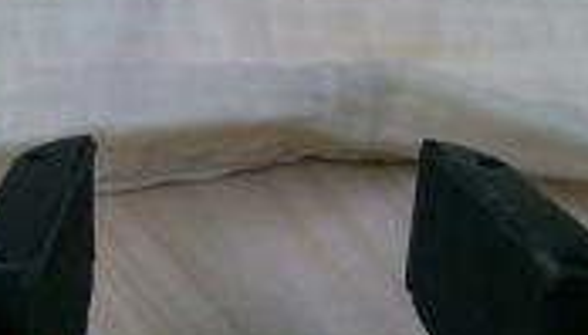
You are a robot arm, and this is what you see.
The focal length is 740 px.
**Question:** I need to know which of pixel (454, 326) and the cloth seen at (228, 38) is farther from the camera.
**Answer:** the cloth seen at (228, 38)

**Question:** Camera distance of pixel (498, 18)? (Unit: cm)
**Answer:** 15.3 centimetres

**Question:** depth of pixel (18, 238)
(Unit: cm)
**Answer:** 6.9 centimetres

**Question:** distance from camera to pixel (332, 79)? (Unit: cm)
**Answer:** 13.3 centimetres

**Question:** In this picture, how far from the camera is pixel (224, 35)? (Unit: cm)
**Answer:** 14.1 centimetres

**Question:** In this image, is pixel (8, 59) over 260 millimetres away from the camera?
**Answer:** no

